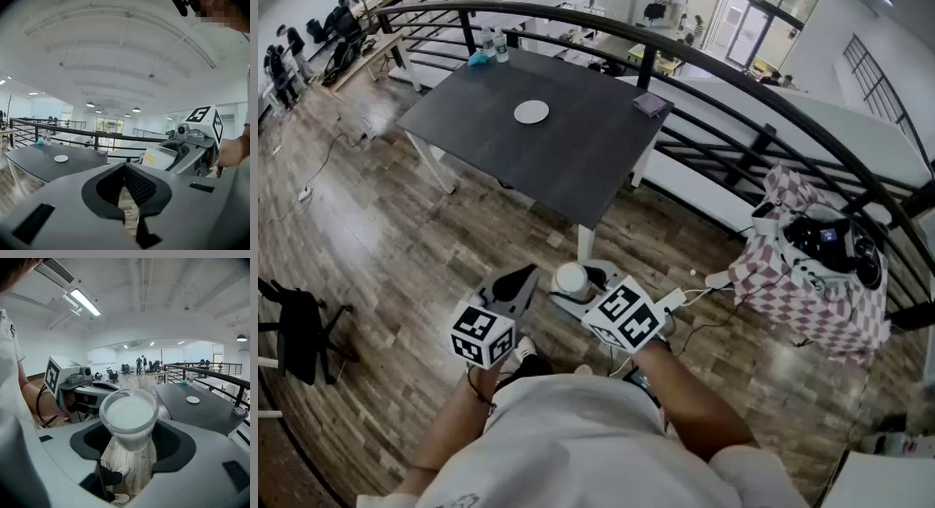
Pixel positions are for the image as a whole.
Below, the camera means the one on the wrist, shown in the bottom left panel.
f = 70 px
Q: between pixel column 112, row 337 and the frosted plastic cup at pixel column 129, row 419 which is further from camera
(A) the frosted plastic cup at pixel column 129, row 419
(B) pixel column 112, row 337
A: B
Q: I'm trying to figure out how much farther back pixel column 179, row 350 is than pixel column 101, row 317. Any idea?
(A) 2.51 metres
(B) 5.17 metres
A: A
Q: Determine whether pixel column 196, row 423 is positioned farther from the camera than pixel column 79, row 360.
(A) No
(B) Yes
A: A
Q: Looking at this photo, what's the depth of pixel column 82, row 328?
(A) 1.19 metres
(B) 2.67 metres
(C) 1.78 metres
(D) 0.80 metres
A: B
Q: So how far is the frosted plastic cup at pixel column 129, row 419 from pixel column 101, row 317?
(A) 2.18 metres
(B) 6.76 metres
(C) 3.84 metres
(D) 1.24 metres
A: C
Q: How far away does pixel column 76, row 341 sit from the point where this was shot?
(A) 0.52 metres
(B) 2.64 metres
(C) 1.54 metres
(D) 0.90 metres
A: B
